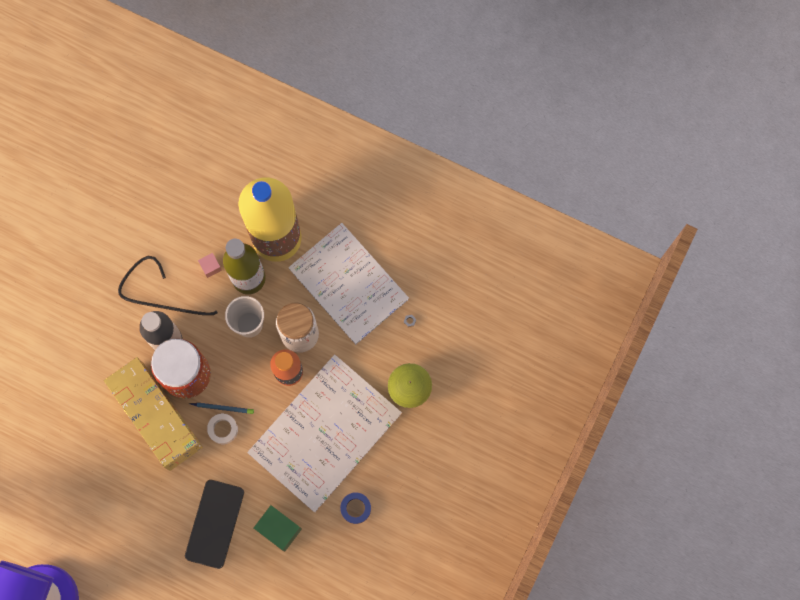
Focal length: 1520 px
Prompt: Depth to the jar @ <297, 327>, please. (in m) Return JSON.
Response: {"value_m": 2.53}

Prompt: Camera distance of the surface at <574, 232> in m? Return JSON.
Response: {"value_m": 2.70}

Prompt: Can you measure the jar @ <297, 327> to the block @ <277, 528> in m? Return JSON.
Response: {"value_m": 0.34}

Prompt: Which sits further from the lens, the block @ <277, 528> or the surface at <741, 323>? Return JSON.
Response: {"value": "surface at <741, 323>"}

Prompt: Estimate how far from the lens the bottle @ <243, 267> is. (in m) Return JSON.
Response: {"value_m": 2.52}

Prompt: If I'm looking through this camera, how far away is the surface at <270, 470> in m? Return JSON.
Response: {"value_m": 2.60}

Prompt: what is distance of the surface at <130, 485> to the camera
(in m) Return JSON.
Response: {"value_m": 2.61}

